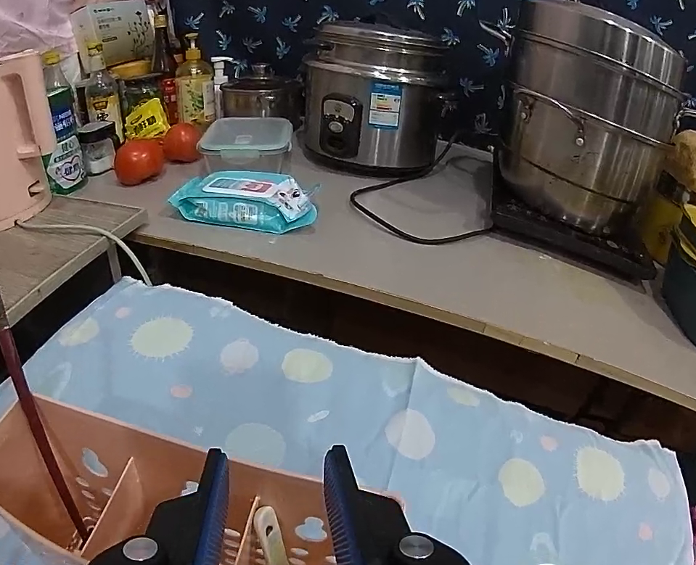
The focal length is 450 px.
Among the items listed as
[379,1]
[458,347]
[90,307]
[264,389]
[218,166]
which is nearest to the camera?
[264,389]

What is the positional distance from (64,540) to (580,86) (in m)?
0.703

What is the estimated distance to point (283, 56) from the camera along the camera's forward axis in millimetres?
993

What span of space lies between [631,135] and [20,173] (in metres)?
0.830

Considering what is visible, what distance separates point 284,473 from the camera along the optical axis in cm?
16.9

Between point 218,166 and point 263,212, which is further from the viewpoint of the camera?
point 218,166

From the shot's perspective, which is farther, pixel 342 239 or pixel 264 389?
pixel 342 239

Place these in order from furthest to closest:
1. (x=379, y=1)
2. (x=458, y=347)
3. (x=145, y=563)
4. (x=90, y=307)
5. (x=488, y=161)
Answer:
(x=488, y=161) → (x=379, y=1) → (x=458, y=347) → (x=90, y=307) → (x=145, y=563)

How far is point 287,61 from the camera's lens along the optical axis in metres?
0.999

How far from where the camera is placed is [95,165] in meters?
0.712

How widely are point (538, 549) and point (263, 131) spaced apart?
0.706 m

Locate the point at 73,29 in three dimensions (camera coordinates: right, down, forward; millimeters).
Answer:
(-572, -605, 758)

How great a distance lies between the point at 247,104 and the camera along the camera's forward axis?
0.895m

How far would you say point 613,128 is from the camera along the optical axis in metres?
0.500

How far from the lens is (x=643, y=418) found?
1.912 ft

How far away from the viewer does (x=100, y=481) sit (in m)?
0.198

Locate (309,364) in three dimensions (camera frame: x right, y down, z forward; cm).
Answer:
(-3.5, 7.6, 41.2)

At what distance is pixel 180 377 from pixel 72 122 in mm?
536

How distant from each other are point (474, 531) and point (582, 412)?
44.0 cm

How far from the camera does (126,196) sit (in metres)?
0.642

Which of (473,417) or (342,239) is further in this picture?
(342,239)

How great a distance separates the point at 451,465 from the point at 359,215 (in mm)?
390

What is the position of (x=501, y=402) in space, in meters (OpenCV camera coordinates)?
(0.155, 0.112, 0.415)
